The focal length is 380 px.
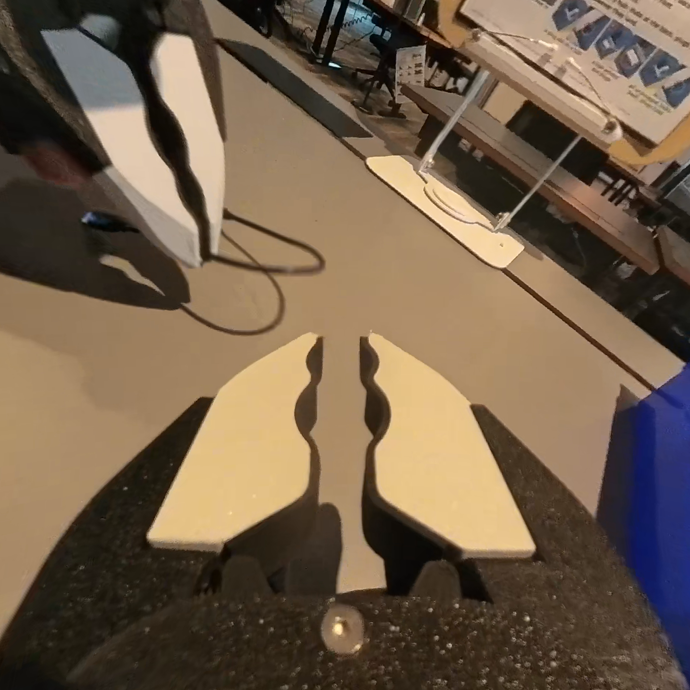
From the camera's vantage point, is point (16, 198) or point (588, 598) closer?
point (588, 598)

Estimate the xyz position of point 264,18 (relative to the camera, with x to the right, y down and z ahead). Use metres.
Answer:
(-0.520, -2.101, 2.575)

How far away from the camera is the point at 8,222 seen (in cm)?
20.2

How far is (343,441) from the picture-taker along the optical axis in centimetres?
20.2

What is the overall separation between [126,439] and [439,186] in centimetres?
52.6

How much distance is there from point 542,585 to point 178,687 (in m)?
0.051

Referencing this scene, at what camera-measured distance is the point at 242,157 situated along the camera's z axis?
366mm

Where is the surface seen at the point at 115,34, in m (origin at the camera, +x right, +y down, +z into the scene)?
(-0.091, -0.122, 0.157)

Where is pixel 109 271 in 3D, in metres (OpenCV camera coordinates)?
(-0.129, -0.039, 0.210)

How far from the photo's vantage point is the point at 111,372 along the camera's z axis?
172 mm

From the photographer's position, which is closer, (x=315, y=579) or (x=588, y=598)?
(x=588, y=598)

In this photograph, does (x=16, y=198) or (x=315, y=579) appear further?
(x=16, y=198)

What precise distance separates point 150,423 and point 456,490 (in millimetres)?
142

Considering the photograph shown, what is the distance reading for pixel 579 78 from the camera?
453 mm

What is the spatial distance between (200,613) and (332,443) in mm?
152

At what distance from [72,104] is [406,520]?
6.75 inches

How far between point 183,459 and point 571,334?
461 mm

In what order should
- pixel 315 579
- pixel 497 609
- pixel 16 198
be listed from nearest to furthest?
pixel 497 609 < pixel 315 579 < pixel 16 198

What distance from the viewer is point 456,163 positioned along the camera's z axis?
1.778 metres

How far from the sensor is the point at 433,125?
5.518 feet

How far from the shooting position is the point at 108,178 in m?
0.150

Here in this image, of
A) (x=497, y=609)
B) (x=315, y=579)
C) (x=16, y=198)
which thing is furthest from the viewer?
(x=16, y=198)

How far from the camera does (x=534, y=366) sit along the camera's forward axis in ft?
1.145
